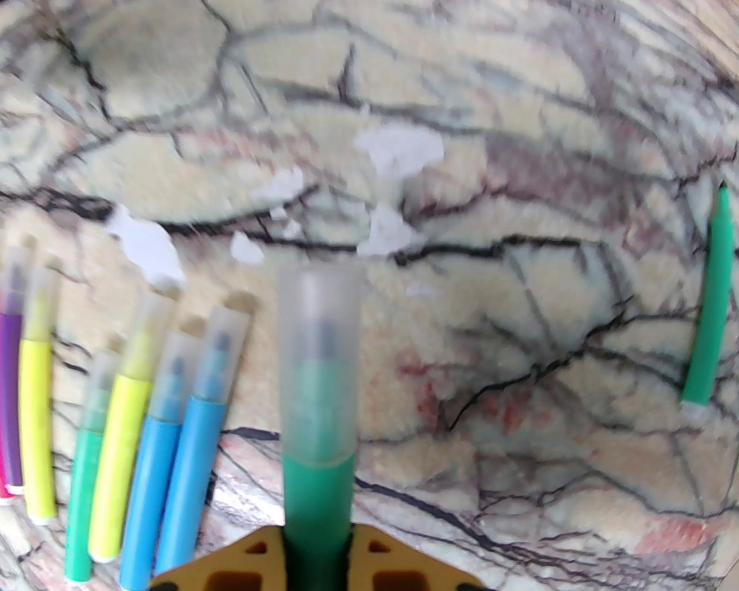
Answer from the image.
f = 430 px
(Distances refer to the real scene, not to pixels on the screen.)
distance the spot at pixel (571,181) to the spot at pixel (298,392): 15.0 centimetres
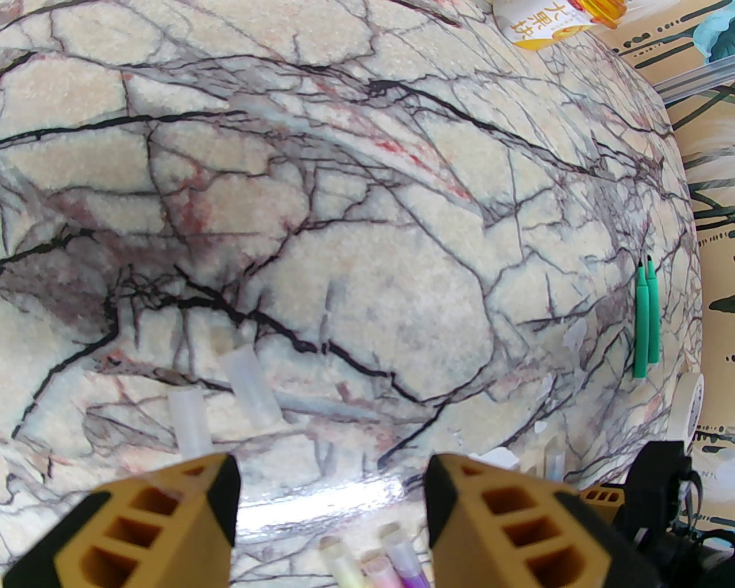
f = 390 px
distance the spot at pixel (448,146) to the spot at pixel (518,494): 19.6 centimetres
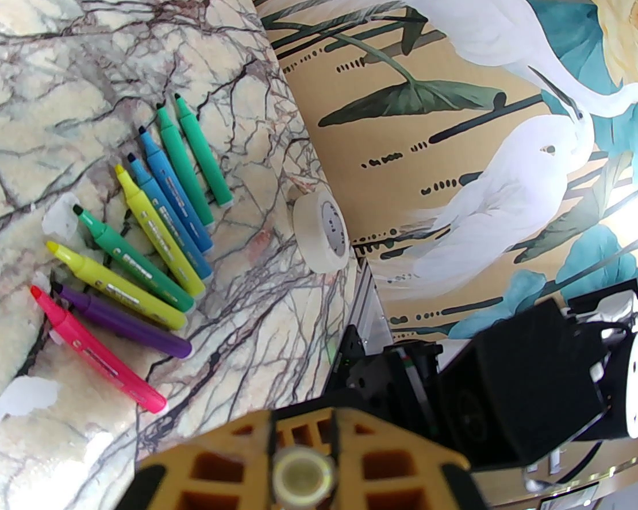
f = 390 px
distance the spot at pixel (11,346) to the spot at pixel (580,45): 88.1 centimetres
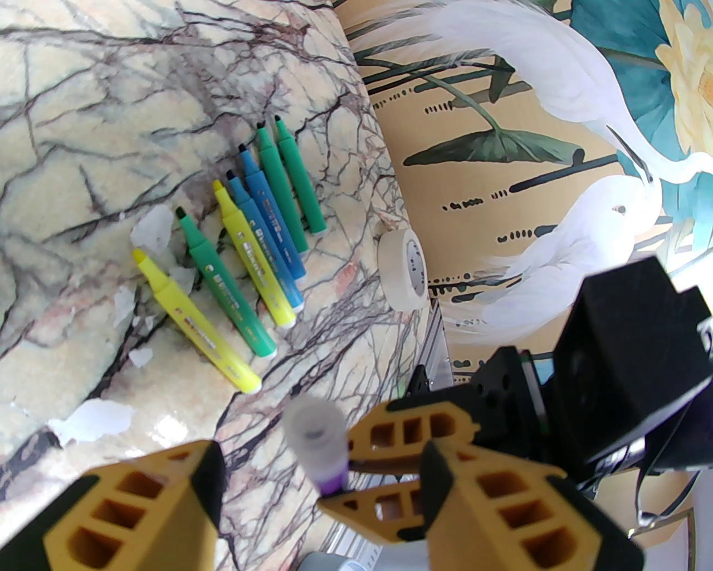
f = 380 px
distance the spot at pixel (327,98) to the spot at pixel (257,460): 41.8 centimetres
